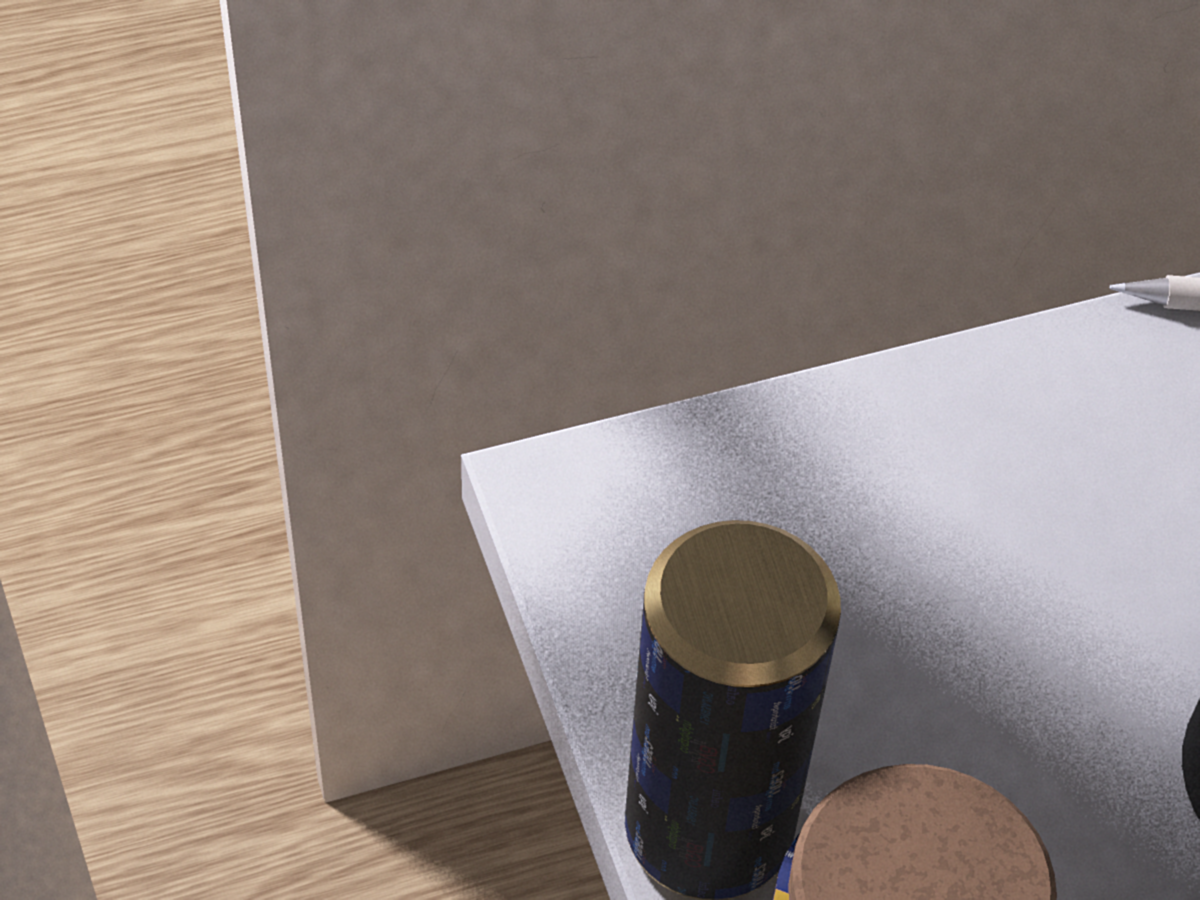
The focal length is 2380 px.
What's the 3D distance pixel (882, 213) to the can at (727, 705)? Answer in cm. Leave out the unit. 79
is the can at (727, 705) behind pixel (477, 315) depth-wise no
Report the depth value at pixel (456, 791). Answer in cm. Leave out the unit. 172
